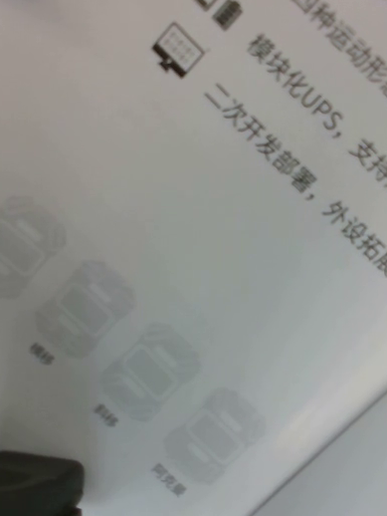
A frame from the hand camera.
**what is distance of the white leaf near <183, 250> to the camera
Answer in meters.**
About 0.110 m

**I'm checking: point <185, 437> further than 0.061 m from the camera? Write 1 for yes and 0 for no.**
1

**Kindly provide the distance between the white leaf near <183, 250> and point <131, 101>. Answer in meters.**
About 0.028 m

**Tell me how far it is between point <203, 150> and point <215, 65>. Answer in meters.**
About 0.014 m

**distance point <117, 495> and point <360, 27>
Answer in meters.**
About 0.097 m

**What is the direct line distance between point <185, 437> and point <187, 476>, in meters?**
About 0.008 m

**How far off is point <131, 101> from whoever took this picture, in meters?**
About 0.106 m

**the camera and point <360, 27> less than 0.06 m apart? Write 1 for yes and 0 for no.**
0

